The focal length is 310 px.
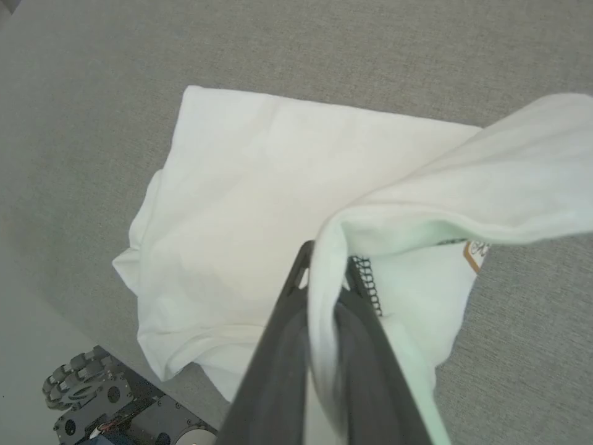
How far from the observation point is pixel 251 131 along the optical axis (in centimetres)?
23.1

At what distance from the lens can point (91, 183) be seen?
28.7 centimetres

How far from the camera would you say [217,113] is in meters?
0.24

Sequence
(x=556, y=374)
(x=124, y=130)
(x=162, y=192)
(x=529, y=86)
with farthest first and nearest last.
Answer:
(x=124, y=130), (x=162, y=192), (x=529, y=86), (x=556, y=374)

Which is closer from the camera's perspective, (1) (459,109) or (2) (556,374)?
(2) (556,374)

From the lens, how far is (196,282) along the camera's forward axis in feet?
0.73

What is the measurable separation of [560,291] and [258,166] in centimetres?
20.1

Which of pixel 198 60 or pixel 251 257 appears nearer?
pixel 251 257

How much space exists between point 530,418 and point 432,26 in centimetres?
25.6

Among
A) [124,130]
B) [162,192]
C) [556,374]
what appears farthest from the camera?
[124,130]

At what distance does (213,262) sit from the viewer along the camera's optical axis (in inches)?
8.56

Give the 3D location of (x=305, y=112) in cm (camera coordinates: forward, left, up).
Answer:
(22.5, -0.7, 8.1)

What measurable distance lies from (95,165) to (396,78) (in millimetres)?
273

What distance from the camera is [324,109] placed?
221 millimetres

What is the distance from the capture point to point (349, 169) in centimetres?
20.6

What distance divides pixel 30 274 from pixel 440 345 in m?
0.36

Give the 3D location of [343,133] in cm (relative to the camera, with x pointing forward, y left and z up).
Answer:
(21.3, -3.3, 6.3)

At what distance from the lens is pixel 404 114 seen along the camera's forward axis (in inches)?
7.99

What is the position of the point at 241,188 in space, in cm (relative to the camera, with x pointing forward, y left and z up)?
(22.6, 4.0, 2.5)

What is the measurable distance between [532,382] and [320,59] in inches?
9.87

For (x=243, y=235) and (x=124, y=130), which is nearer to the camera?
(x=243, y=235)

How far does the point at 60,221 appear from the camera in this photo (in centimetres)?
29.4

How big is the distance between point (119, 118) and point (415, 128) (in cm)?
26.3
